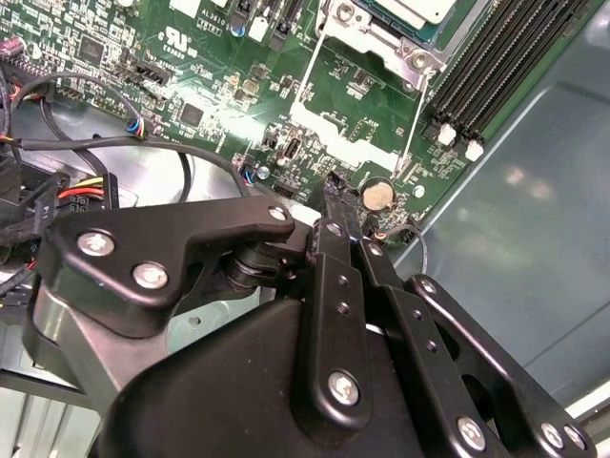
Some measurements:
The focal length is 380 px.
Of the two, the surface at (x=201, y=279) and the surface at (x=236, y=101), which one is farther back?
The surface at (x=236, y=101)
Of the two, the surface at (x=560, y=300) and the surface at (x=159, y=339), which one is farther back?
The surface at (x=560, y=300)
Of the two, the surface at (x=578, y=157) and the surface at (x=70, y=228), which one is farther back?
The surface at (x=578, y=157)
Could you estimate how far the surface at (x=549, y=305) is from the camera?
15.3 centimeters
Estimate, in the real 3D scene, the distance from the surface at (x=578, y=157) to the surface at (x=201, y=279).
17.3 centimeters
